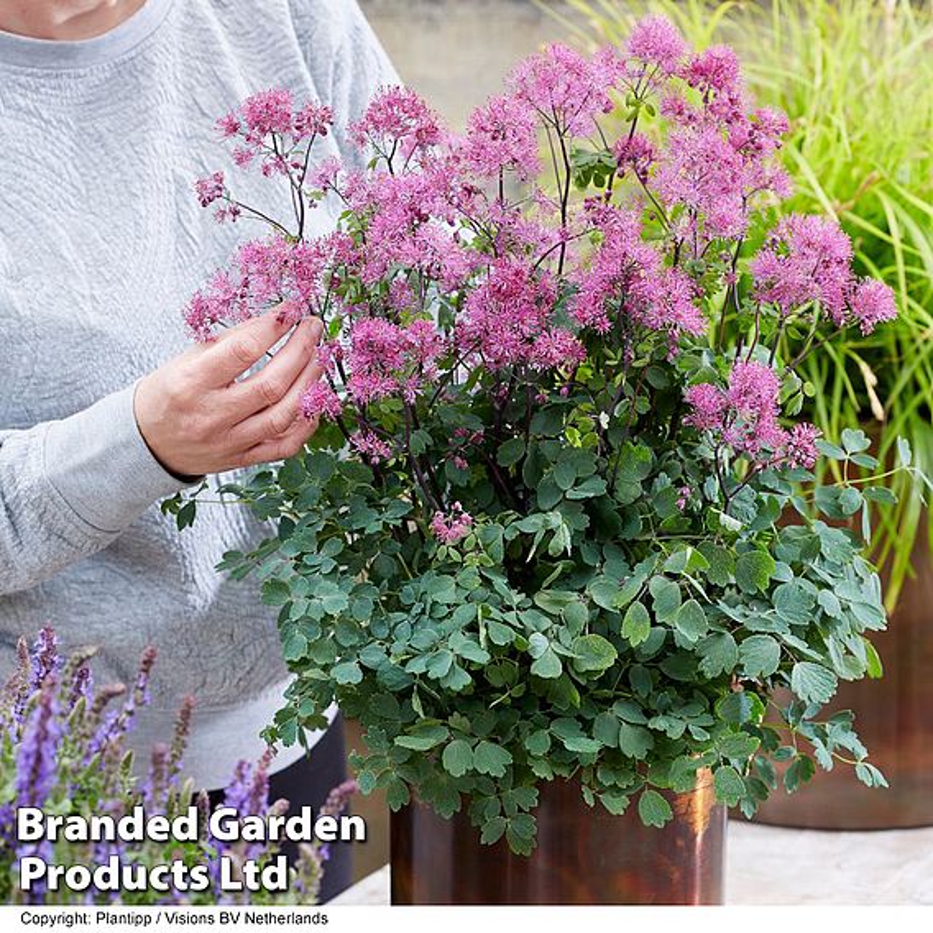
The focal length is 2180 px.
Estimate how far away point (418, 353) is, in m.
1.452
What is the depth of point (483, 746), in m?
1.446
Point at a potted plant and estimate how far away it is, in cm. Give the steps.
Position in the image: (560, 473)
Edge pixels: (521, 66), (600, 900)
Span in pixels = sqrt((600 - 521)^2 + (900 - 66)^2) = 838 px
Actual span: about 57.0 cm
Depth = focal length * actual span / span in pixels = 2180 * 57.0 / 838 = 148.3 cm
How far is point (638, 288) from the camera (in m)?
1.433
